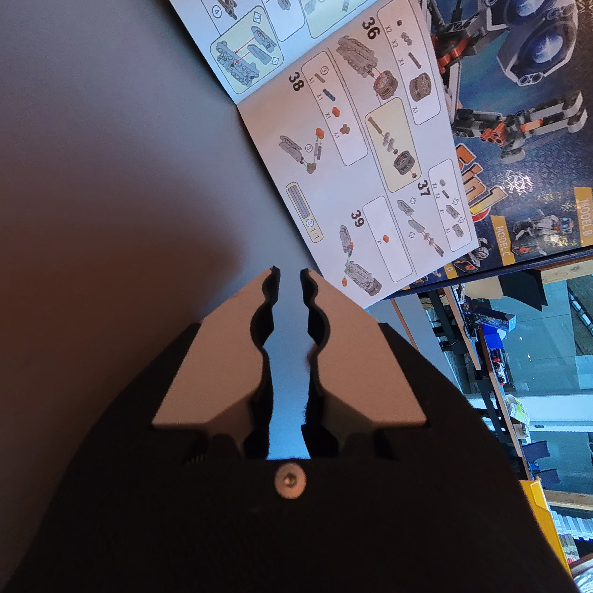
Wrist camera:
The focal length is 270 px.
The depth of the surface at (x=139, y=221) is 11 centimeters.
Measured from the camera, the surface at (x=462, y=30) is 16 centimeters away.
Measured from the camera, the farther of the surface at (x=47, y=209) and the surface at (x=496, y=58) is the surface at (x=496, y=58).
